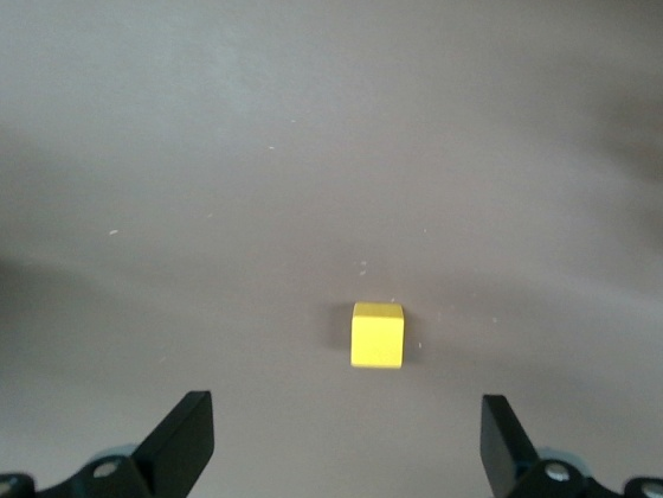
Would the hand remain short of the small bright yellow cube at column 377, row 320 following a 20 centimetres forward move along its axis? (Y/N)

Y

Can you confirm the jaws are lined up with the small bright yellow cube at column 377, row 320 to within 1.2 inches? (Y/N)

N

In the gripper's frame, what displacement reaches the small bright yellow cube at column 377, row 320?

right by 0.9 centimetres; down by 5.1 centimetres; forward by 27.5 centimetres

